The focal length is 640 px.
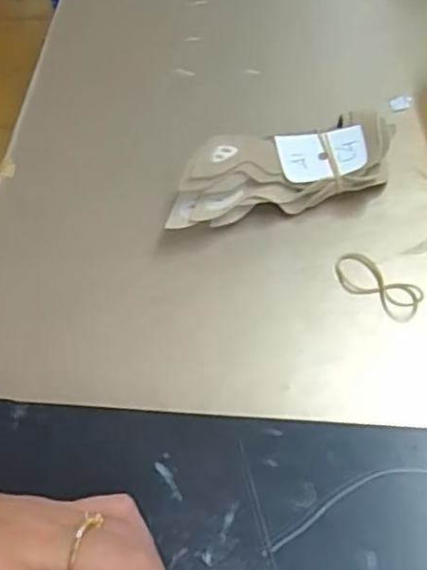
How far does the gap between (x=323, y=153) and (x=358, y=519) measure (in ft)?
0.681

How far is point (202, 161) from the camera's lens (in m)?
0.369

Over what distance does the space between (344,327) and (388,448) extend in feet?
0.254

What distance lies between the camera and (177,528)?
0.287 m

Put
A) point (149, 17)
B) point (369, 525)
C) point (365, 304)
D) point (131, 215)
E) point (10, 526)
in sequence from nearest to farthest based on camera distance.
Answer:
1. point (10, 526)
2. point (369, 525)
3. point (365, 304)
4. point (131, 215)
5. point (149, 17)

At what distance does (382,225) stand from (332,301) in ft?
0.200

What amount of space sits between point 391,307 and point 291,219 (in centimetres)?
8.2

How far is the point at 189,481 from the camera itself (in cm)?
29.8

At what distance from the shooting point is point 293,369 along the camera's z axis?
343 mm

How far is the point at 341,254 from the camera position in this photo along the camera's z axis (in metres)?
0.380

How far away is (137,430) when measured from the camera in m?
0.311

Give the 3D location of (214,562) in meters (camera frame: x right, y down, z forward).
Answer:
(0.001, 0.116, 0.280)

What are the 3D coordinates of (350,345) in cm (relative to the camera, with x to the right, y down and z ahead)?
(7.4, 3.2, 35.1)

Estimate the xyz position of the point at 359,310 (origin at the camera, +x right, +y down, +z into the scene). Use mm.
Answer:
(82, 14, 362)

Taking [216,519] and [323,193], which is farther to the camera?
[323,193]

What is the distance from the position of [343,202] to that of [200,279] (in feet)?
0.337

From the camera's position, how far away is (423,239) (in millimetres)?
380

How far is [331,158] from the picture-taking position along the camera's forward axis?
1.269 feet

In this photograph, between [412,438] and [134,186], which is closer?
[412,438]

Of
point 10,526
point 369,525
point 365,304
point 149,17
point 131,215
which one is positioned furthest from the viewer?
point 149,17

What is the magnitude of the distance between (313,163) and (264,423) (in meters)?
0.165

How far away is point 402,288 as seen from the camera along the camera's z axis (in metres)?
0.362

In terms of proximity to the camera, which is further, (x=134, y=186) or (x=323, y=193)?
(x=134, y=186)
